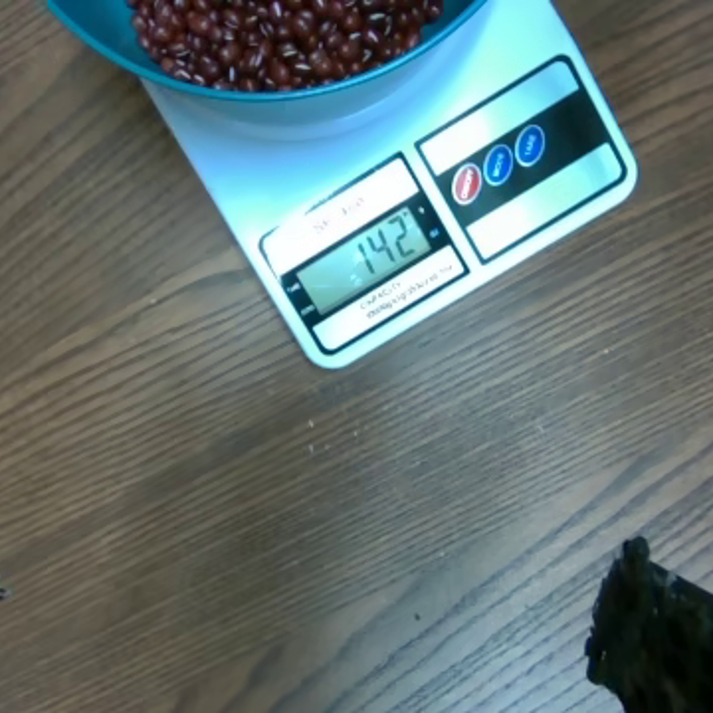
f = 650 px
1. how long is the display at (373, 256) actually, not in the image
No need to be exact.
0.05 m
